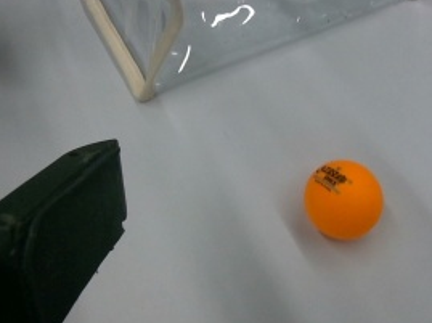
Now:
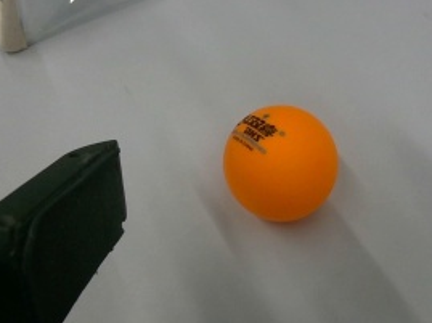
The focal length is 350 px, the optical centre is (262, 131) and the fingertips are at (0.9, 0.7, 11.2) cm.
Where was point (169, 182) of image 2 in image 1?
[259, 207]
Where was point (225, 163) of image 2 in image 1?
[307, 197]
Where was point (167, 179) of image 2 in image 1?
[258, 204]
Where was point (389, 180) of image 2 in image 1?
[417, 218]
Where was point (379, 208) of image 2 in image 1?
[409, 237]
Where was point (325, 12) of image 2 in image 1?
[369, 83]
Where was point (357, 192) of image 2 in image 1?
[394, 225]
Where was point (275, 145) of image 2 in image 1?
[346, 189]
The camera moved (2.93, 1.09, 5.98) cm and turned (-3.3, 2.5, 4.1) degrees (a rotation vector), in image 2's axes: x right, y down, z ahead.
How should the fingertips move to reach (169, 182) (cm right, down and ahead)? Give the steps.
Same point in image 1: (259, 207)
Lens distortion: small
Corrected for the turn = (259, 207) rotated by (3.3, -2.5, -4.1) degrees = (249, 187)
Disparity in x = 249 - 169 = 80 px
Pixels from centre = 249 - 262 = -13 px
Depth = (focal length * move right - pixels from centre * move ahead) / disparity = (350 * 2.93 - (-13) * 5.98) / 80 = (1025.5 - (-77.74)) / 80 = 1103.24 / 80 = 13.8 cm
Right of the camera = (x - centre x) * depth / focal length = (169 - 262) * 13.8 / 350 = -3.7 cm
Down from the camera = (y - centre y) * depth / focal length = (182 - 131) * 13.8 / 350 = 2.0 cm
Offset = (right, down, depth) - fingertips = (-3.7, 2.0, 13.8) - (0.9, 0.7, 11.2) = (-4.6, 1.3, 2.6) cm
Between the fingers? no
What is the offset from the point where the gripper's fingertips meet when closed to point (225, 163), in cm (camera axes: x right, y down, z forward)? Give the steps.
Same point in image 1: (307, 197)
Lens distortion: small
Corrected for the turn = (307, 197) rotated by (3.3, -2.5, -4.1) degrees = (295, 173)
Disparity in x = 295 - 225 = 70 px
Pixels from centre = 295 - 262 = 33 px
Depth = (focal length * move right - pixels from centre * move ahead) / disparity = (350 * 2.93 - 33 * 5.98) / 70 = (1025.5 - 197.34) / 70 = 828.16 / 70 = 11.8 cm
Right of the camera = (x - centre x) * depth / focal length = (225 - 262) * 11.8 / 350 = -1.2 cm
Down from the camera = (y - centre y) * depth / focal length = (163 - 131) * 11.8 / 350 = 1.1 cm
Offset = (right, down, depth) - fingertips = (-1.2, 1.1, 11.8) - (0.9, 0.7, 11.2) = (-2.1, 0.4, 0.6) cm
Between the fingers? maybe
